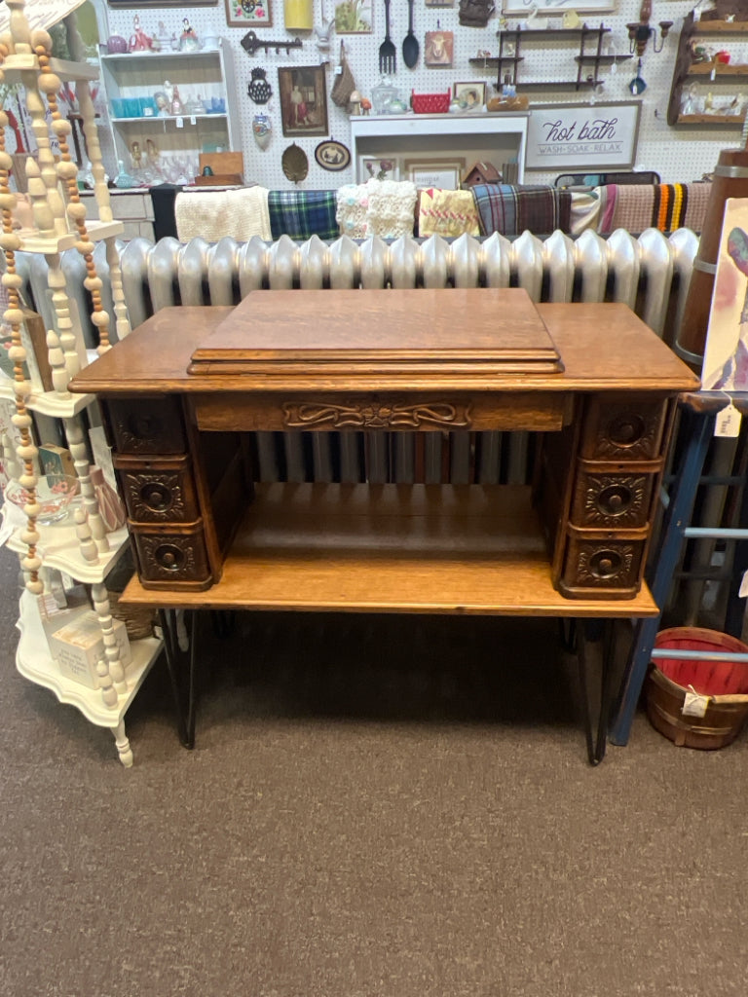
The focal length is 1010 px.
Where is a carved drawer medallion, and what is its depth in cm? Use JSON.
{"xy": [623, 429], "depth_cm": 141.7}
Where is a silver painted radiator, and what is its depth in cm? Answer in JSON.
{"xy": [398, 264], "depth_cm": 180.3}
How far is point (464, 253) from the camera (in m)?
1.796
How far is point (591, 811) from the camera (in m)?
1.643
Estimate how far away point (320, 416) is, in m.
1.412
